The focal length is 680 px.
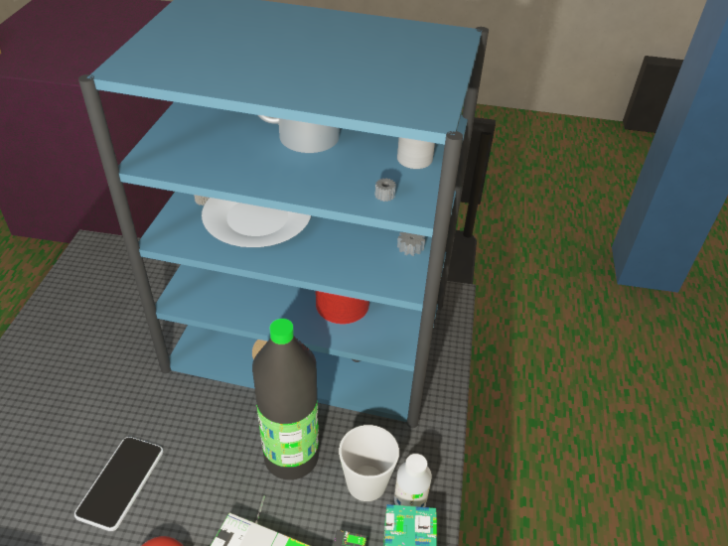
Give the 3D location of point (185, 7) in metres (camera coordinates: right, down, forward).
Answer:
(-0.256, -0.380, 0.970)

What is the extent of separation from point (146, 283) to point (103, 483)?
0.313 m

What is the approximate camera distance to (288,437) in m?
0.976

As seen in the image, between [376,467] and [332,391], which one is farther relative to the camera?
[332,391]

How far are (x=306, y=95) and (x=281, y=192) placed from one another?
143 mm

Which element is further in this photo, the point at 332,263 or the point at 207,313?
the point at 207,313

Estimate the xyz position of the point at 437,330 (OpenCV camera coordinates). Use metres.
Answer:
(0.141, 0.109, 1.295)

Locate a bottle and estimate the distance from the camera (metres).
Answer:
(413,482), 0.969 metres

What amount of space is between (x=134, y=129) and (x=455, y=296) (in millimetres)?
1592

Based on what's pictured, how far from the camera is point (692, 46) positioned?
210.6 centimetres

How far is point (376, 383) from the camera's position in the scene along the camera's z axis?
3.881 ft

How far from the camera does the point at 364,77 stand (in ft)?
2.749

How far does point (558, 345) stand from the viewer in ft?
7.702

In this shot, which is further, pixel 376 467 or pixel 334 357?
pixel 334 357

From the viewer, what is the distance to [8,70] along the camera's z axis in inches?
85.81

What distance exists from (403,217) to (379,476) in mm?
377

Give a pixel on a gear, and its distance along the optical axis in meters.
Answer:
[410,243], 1.006 meters

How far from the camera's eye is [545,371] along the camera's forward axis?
2.264 meters

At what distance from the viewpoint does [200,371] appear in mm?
1189
